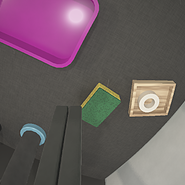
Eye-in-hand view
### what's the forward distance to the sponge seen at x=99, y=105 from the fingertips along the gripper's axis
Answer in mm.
The sponge seen at x=99, y=105: 218 mm.

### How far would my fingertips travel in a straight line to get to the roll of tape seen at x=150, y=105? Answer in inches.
Roughly 13.0 in.

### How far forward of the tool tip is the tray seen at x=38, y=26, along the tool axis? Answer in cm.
24.8 cm along the approach axis.

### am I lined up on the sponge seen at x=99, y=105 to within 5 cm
no

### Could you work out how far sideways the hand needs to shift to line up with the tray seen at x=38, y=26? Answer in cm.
For the tray seen at x=38, y=26: 9.5 cm to the left.

